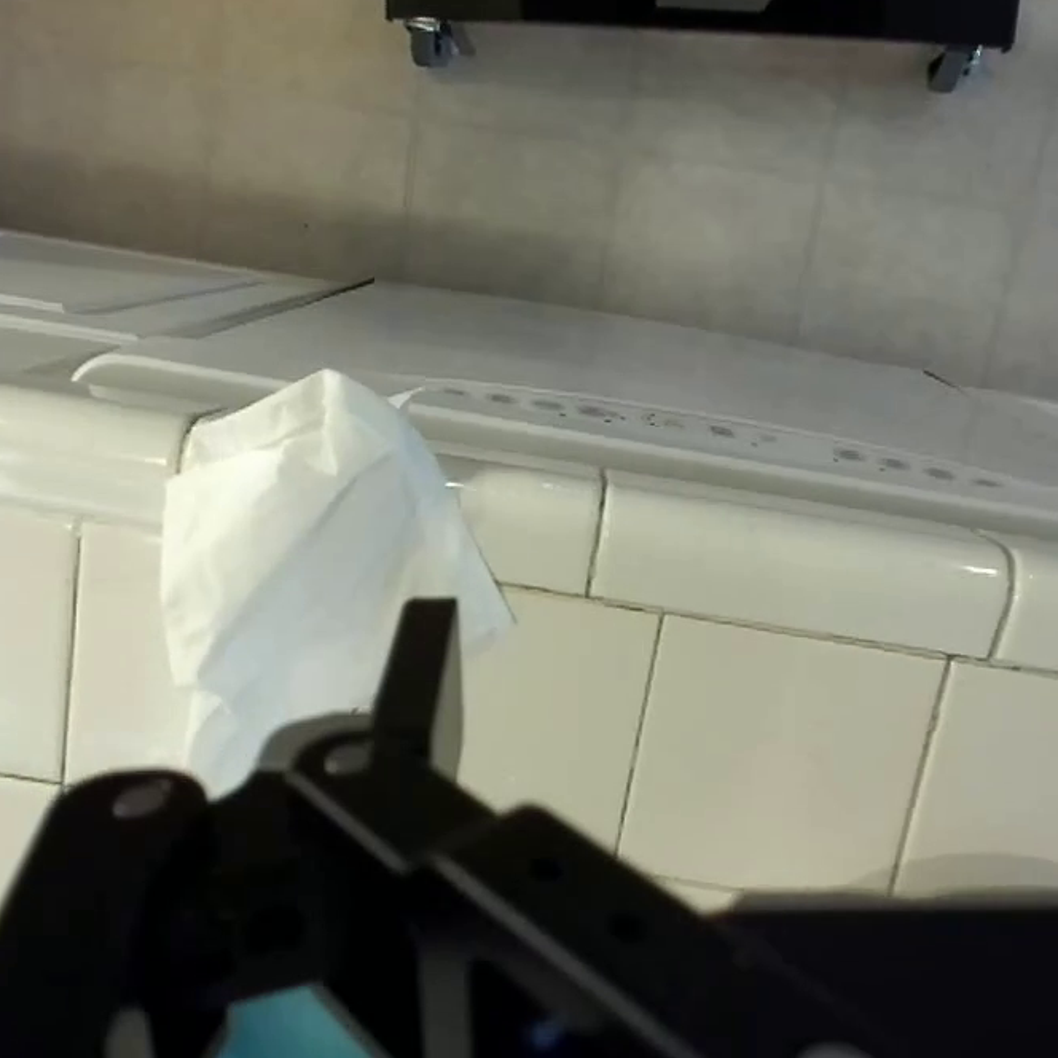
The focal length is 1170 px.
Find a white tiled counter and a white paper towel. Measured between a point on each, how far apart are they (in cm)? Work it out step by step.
White tiled counter: pixel (776, 743), depth ≈ 45.2 cm
White paper towel: pixel (313, 552), depth ≈ 39.5 cm
Offset across the image ≈ 18.4 cm
Depth offset = 45.2 - 39.5 = 5.7 cm
Distance = sqrt(offset across the image^2 + depth offset^2) = sqrt(18.4^2 + 5.7^2) = 19.3 cm
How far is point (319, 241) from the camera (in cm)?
131.8
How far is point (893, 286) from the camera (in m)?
1.307
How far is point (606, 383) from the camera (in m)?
0.693
